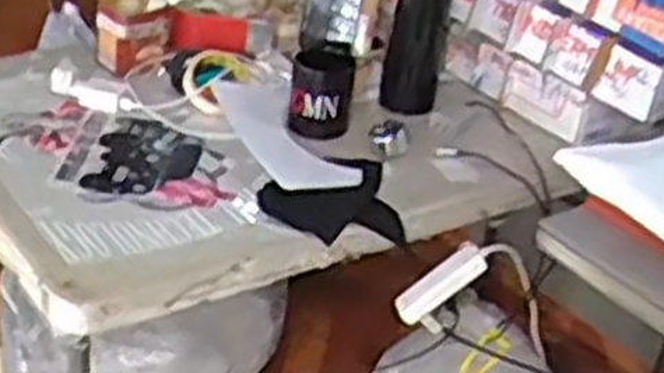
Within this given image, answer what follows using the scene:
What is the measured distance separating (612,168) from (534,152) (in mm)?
408

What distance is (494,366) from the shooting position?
5.281 ft

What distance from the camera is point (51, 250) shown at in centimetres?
119.6

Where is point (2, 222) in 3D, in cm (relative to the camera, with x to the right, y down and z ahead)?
(-38.5, 4.2, 124.3)

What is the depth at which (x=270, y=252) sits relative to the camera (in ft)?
4.032

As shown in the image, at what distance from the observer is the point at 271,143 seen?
143.6 centimetres

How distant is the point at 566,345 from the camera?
7.773ft

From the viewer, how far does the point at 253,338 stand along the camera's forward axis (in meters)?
1.935

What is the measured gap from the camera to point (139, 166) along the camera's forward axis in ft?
4.522

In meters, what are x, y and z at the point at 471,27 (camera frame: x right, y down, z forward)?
(0.201, -0.232, 1.651)

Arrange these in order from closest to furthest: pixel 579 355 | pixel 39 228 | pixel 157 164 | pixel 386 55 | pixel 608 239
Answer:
pixel 608 239 → pixel 39 228 → pixel 157 164 → pixel 386 55 → pixel 579 355

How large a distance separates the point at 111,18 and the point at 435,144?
50.3cm

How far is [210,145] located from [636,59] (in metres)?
0.548

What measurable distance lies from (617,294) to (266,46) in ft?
2.652

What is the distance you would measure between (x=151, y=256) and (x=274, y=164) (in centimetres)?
25.2

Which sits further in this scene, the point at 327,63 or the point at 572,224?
the point at 327,63

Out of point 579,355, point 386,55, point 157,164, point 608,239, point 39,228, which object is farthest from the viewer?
point 579,355

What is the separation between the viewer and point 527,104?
5.269ft

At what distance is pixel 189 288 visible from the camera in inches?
46.63

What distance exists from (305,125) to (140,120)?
226mm

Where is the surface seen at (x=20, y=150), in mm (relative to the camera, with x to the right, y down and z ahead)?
(-407, -48, 1394)

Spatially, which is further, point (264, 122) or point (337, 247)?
point (264, 122)

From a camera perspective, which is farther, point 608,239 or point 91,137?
point 91,137
